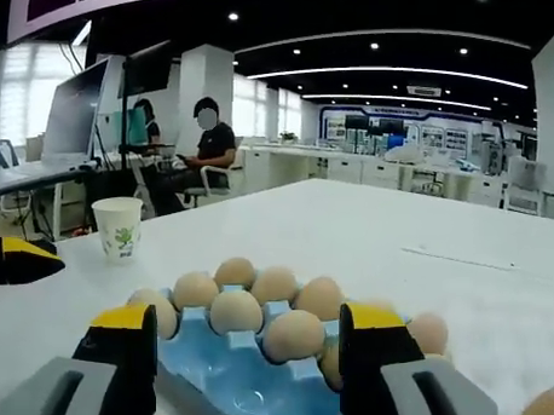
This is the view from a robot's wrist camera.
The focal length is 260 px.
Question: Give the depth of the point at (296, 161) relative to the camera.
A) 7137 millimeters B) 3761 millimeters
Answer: B

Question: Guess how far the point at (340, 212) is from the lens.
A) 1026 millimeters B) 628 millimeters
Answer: B

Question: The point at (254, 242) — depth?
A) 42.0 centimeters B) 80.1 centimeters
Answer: A

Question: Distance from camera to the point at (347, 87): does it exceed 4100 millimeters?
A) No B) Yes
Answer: B

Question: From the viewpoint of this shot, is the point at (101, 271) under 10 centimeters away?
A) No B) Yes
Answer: A

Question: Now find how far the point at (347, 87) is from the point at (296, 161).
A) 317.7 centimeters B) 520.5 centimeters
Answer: A

